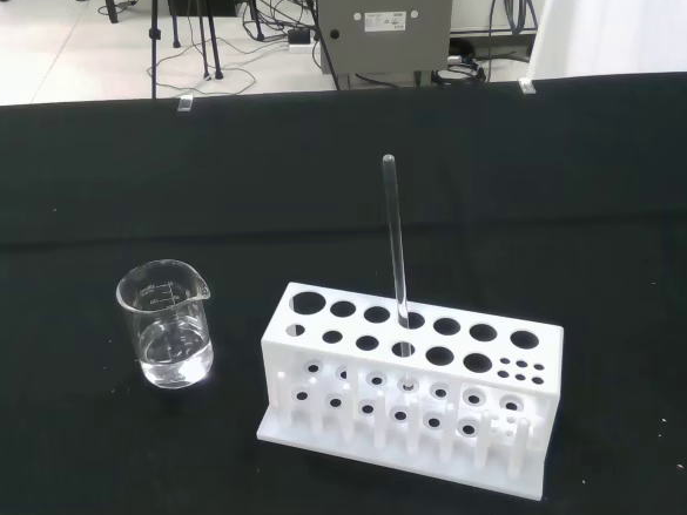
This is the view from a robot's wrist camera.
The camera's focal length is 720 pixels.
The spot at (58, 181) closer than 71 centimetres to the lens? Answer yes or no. No
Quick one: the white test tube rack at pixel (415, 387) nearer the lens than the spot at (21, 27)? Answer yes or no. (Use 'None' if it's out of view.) Yes
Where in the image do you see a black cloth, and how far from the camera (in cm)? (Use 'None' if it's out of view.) (58, 469), 58 centimetres
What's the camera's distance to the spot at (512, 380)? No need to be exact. About 53 centimetres
